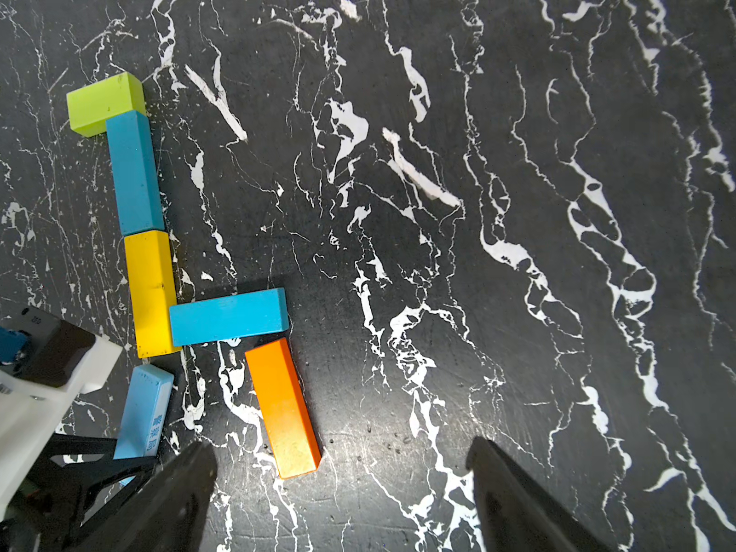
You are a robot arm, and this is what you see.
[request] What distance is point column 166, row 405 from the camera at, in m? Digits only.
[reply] 0.232
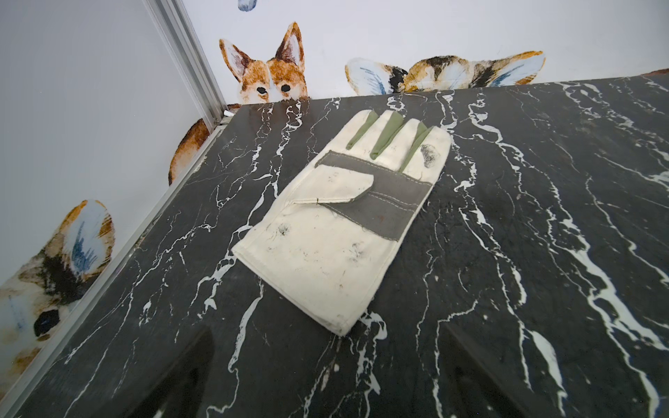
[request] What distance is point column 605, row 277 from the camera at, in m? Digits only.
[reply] 0.160
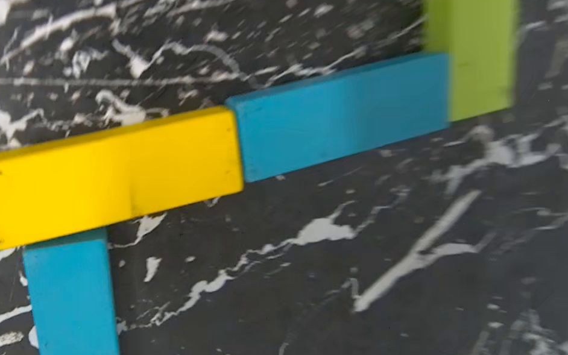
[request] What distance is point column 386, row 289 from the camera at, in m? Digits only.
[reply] 0.221
